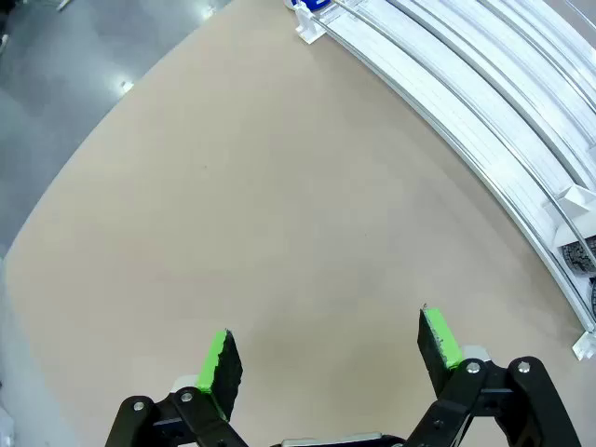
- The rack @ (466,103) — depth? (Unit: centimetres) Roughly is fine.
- 23 cm
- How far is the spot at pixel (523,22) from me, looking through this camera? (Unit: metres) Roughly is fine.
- 0.22 m
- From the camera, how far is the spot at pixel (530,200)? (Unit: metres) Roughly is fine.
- 0.21 m
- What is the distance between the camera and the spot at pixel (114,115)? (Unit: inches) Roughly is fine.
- 12 in
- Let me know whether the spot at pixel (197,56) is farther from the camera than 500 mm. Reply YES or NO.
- NO
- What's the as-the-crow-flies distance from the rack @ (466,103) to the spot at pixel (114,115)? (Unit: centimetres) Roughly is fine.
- 34 cm
